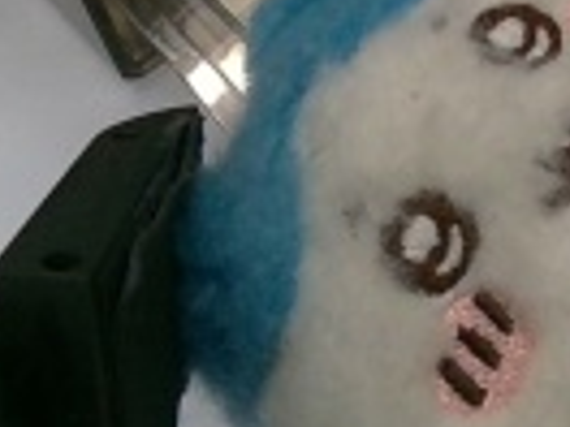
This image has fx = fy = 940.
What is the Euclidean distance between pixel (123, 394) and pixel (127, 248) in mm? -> Roughly 12 mm.
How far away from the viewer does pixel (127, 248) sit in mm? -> It's roughly 78 mm from the lens.
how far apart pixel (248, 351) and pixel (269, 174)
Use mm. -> 14 mm or so.
